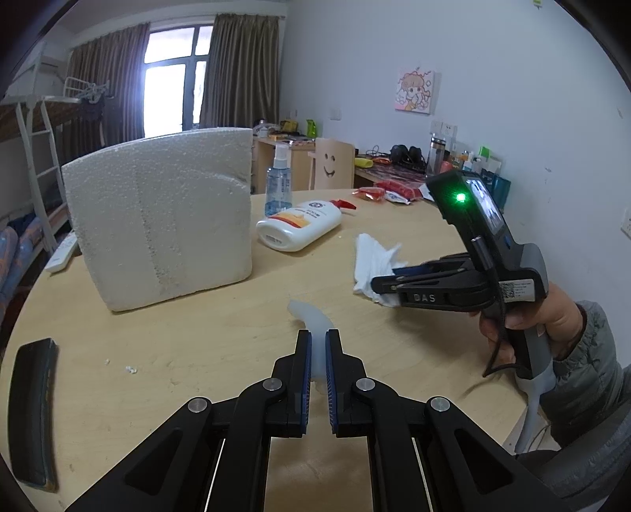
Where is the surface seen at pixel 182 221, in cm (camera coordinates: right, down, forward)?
(-11.8, -4.6, 18.5)

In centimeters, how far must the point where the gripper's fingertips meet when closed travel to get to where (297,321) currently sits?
9.4

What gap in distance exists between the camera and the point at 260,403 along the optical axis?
69mm

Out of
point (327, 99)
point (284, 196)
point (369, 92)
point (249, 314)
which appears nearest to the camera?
point (249, 314)

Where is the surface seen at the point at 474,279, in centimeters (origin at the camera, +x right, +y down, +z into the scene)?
(11.0, 0.4, 14.6)

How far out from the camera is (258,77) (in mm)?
2532

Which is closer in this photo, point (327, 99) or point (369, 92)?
point (369, 92)

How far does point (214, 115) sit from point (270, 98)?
2.750 ft

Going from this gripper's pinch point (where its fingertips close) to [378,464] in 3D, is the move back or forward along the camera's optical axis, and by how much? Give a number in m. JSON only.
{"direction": "back", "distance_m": 0.083}

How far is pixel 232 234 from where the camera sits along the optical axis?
0.729 ft

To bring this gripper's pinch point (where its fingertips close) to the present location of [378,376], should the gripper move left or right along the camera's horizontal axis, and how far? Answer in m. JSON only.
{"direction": "right", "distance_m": 0.049}

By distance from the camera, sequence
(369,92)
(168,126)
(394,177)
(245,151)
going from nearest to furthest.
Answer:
1. (245,151)
2. (394,177)
3. (369,92)
4. (168,126)

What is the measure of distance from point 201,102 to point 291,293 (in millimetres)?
3583

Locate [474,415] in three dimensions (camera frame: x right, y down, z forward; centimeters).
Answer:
(13.0, 11.7, 14.4)

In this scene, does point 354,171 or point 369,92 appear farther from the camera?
point 369,92

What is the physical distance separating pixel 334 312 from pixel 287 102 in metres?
3.396

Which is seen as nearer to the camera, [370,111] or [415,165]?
[415,165]

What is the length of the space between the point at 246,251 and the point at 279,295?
57 mm

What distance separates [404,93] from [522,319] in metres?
1.626

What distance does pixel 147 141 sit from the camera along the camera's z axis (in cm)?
13.1

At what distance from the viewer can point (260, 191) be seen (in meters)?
2.461

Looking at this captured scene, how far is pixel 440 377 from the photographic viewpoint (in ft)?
0.585

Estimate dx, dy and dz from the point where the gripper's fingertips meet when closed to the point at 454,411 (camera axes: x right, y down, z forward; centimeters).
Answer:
(4.5, 1.0, -7.0)

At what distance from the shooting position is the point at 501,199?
847mm

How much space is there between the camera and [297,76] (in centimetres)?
227.7

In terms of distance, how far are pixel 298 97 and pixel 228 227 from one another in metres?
3.035

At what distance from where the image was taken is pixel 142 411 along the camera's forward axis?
0.122 meters
